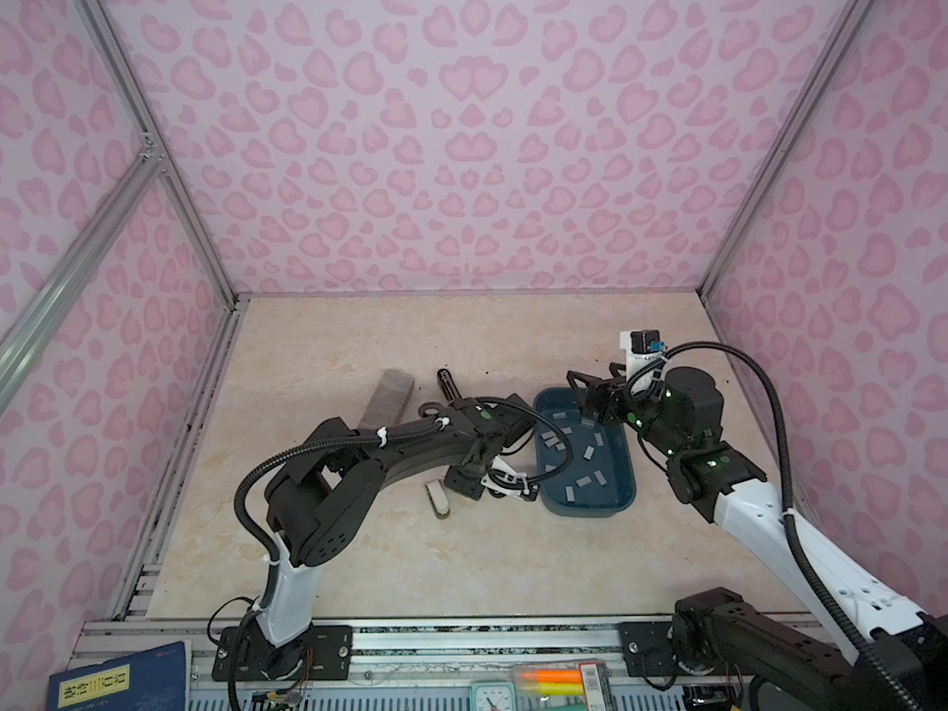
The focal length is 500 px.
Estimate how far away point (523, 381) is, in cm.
106.8
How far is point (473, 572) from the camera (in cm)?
82.5
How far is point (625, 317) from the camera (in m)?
1.204
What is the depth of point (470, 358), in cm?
111.4
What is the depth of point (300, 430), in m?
1.002
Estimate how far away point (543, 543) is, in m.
0.857
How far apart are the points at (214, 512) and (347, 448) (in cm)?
50.6
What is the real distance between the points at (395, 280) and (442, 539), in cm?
63.3
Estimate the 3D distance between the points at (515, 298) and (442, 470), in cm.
49.2
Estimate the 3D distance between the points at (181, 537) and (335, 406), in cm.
34.7
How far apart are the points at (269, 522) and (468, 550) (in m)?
0.418
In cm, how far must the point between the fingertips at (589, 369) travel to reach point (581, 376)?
6.7
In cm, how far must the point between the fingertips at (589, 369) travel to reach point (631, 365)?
10.7
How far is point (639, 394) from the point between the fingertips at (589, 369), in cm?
11.5
